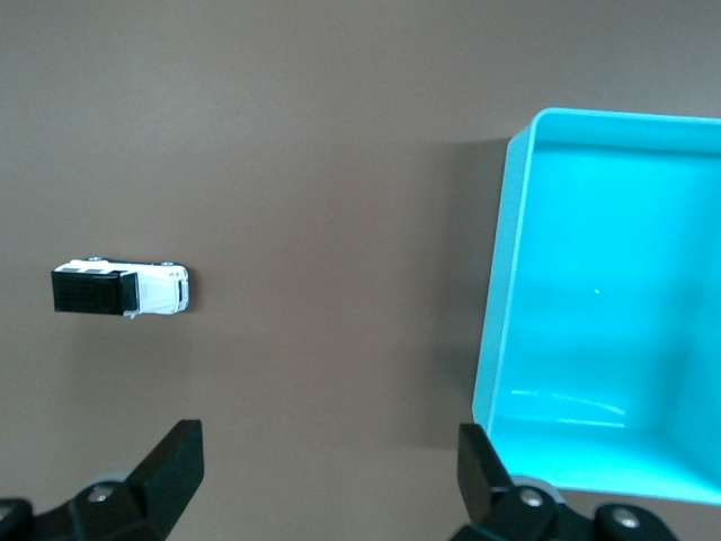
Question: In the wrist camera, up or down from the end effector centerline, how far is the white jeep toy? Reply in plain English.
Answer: Shift 0.018 metres up to line up.

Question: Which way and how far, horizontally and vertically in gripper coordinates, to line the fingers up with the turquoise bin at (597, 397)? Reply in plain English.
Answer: Move the gripper 0.272 metres right and 0.113 metres down.

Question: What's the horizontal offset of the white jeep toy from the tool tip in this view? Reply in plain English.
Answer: It comes to 0.247 metres left.

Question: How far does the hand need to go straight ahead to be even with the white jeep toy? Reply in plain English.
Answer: That'd be 0.261 metres.

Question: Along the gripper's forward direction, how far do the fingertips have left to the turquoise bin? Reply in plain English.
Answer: Around 0.299 metres to go.

